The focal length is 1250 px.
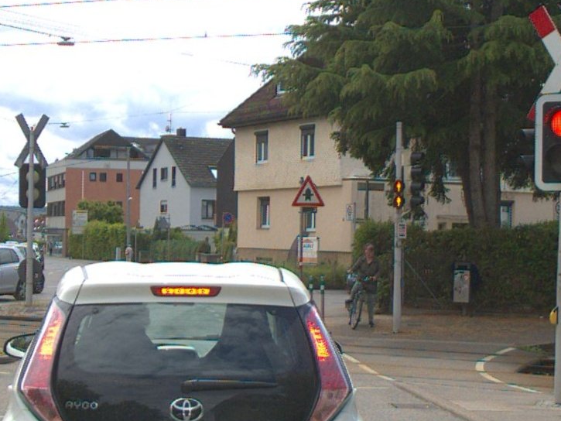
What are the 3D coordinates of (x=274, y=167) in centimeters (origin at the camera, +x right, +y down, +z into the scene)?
(-29, -180, 5562)

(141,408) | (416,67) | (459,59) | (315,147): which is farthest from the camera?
(315,147)

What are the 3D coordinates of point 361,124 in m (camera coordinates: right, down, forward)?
(1.85, -1.89, 29.08)

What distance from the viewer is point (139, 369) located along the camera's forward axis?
501cm

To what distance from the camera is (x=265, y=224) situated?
5705 centimetres

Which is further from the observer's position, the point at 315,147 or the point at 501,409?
the point at 315,147

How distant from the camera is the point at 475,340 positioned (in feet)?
78.3

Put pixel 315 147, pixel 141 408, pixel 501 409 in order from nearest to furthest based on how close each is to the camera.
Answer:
pixel 141 408, pixel 501 409, pixel 315 147

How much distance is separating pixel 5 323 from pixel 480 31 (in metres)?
11.3

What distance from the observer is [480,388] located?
16.0 meters

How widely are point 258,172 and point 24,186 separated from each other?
2777 cm

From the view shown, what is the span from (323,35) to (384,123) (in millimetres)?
2694

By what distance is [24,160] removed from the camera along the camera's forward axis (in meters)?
29.4

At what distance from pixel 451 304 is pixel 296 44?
259 inches

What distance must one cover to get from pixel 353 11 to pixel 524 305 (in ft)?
24.0

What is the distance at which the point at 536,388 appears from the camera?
16844 millimetres

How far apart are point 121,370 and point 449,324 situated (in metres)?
22.0

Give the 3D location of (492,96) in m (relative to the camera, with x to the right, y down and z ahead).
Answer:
(4.76, -2.44, 28.67)

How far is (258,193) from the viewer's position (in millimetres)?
57027

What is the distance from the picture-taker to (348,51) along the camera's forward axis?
2618 centimetres

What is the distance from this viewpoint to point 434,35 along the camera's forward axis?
989 inches

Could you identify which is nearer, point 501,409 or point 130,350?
point 130,350

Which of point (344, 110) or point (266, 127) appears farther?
point (266, 127)
